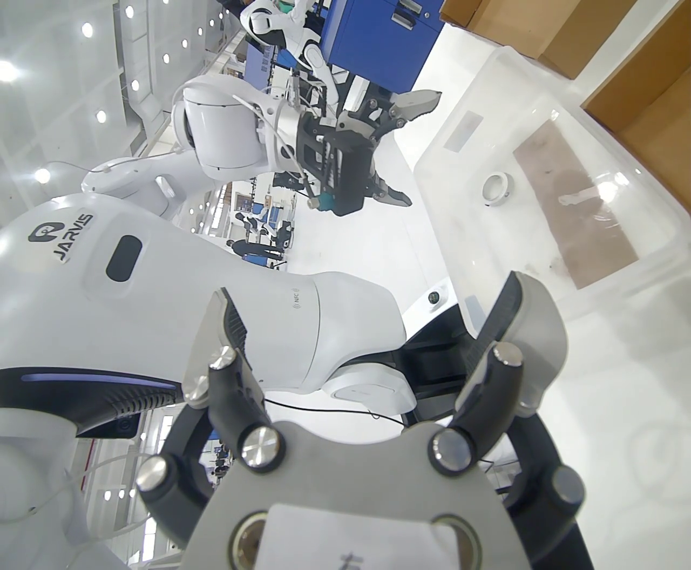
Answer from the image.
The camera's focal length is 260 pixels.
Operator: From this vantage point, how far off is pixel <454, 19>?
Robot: 46.9 centimetres
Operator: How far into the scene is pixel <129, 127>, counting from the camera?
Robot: 389.2 centimetres
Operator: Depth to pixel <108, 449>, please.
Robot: 297.3 centimetres
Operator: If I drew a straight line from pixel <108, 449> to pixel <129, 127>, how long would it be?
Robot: 475.9 centimetres
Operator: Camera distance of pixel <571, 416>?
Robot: 27.0 centimetres
